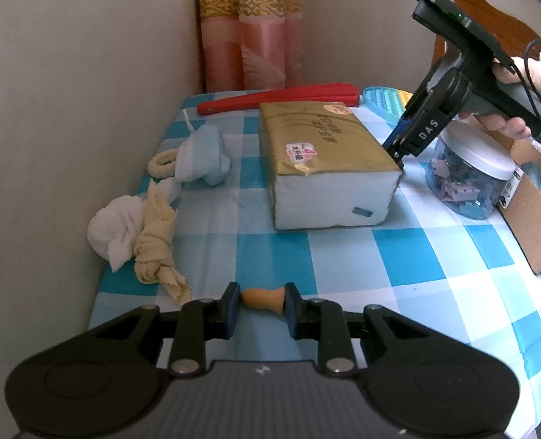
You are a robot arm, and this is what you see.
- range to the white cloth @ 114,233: 17 centimetres.
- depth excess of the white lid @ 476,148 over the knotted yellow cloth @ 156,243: 3 centimetres.
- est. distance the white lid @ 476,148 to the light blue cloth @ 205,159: 26 centimetres.
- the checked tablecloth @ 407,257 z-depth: 19 centimetres.
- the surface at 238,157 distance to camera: 29 centimetres.
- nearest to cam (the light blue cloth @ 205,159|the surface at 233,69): The light blue cloth @ 205,159.
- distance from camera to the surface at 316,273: 18 centimetres.
